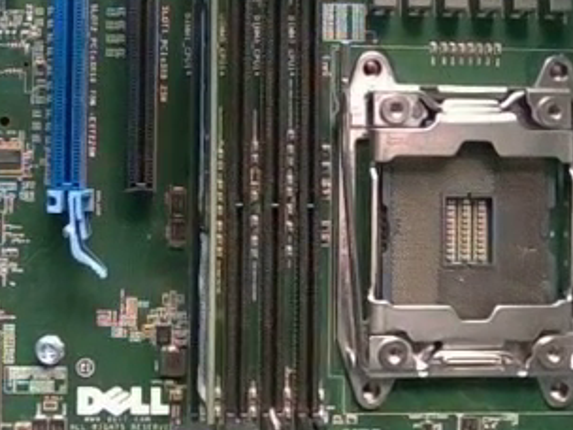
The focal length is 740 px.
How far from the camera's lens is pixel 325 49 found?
0.22m

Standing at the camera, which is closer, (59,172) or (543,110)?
(59,172)

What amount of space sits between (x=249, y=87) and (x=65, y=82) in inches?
2.11

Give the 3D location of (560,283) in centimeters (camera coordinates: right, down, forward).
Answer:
(8.0, 2.0, 23.4)

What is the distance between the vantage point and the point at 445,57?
0.746 feet

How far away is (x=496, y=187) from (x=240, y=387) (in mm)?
95

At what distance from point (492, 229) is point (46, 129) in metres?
0.14

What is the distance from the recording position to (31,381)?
0.692 feet

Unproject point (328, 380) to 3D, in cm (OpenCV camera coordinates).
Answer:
(1.2, 4.8, 22.5)

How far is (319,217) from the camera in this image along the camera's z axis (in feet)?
0.73

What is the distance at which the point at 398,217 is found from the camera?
0.22 meters

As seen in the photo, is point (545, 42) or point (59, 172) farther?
point (545, 42)

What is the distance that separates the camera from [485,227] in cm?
23.0

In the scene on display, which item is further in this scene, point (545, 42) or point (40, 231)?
point (545, 42)

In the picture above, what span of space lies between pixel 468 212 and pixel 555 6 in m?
0.07

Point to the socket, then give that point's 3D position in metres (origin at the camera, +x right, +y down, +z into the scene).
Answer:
[466,219], at (0.052, 0.001, 0.229)

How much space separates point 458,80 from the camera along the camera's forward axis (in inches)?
8.99

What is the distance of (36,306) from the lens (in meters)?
0.21

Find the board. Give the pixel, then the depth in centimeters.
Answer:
(146, 323), 21.6 centimeters
